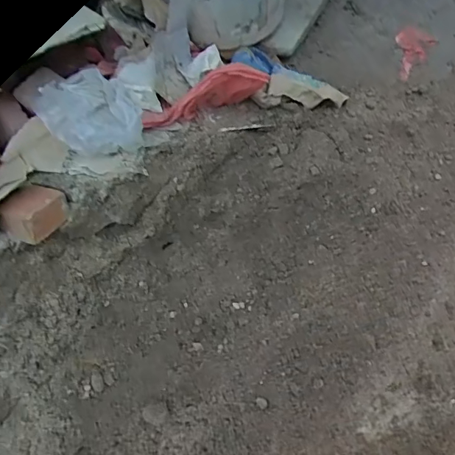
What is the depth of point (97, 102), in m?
0.75
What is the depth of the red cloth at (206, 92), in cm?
83.9
